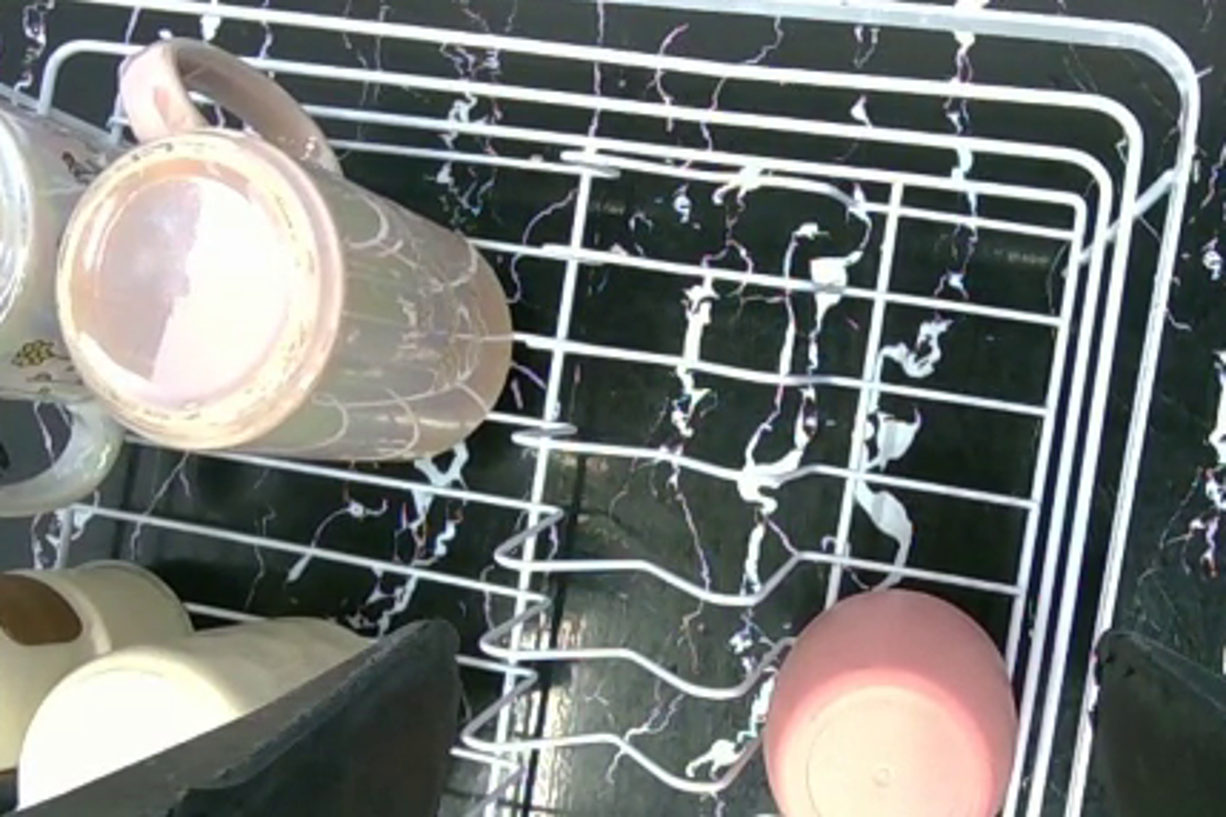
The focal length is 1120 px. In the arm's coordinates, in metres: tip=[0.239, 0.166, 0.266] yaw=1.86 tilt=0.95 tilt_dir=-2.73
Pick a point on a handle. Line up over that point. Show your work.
Handle: pixel (175, 67)
Where the gripper would land: (868, 627)
Error right in the image ≈ -0.191 m
Error up in the image ≈ 0.159 m
Image right, in the arm's axes = (cos(yaw), sin(yaw)) = (cos(1.86), sin(1.86)) = (-0.285, 0.958)
Image up, in the arm's axes = (-sin(yaw), cos(yaw)) = (-0.958, -0.285)
Move = error right × image right + error up × image up = -0.191 × (-0.285, 0.958) + 0.159 × (-0.958, -0.285) = (-0.098, -0.228) m
New position = tip + move = (0.239, 0.166) + (-0.098, -0.228) = (0.141, -0.062) m
Distance to move = √((-0.098)² + (-0.228)²) = 0.248 m
Lined up to begin with (within 0.02 m)? 0.248 ≥ 0.02, so no
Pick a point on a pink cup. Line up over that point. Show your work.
Pink cup: pixel (893, 709)
Where the gripper would land: (868, 627)
Error right in the image ≈ 0.008 m
Error up in the image ≈ -0.019 m
Image right, in the arm's axes = (cos(yaw), sin(yaw)) = (cos(1.86), sin(1.86)) = (-0.285, 0.958)
Image up, in the arm's axes = (-sin(yaw), cos(yaw)) = (-0.958, -0.285)
Move = error right × image right + error up × image up = 0.008 × (-0.285, 0.958) + (-0.019) × (-0.958, -0.285) = (0.016, 0.013) m
New position = tip + move = (0.239, 0.166) + (0.016, 0.013) = (0.255, 0.179) m
Distance to move = √(0.016² + 0.013²) = 0.021 m
Lined up to begin with (within 0.02 m)? 0.021 ≥ 0.02, so no
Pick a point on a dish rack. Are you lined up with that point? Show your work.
Dish rack: pixel (835, 252)
Where the gripper would land: (868, 627)
Error right in the image ≈ -0.019 m
Error up in the image ≈ 0.132 m
Image right, in the arm's axes = (cos(yaw), sin(yaw)) = (cos(1.86), sin(1.86)) = (-0.285, 0.958)
Image up, in the arm's axes = (-sin(yaw), cos(yaw)) = (-0.958, -0.285)
Move = error right × image right + error up × image up = -0.019 × (-0.285, 0.958) + 0.132 × (-0.958, -0.285) = (-0.121, -0.056) m
New position = tip + move = (0.239, 0.166) + (-0.121, -0.056) = (0.118, 0.110) m
Distance to move = √((-0.121)² + (-0.056)²) = 0.133 m
Lined up (within 0.02 m)? 0.133 ≥ 0.02, so no
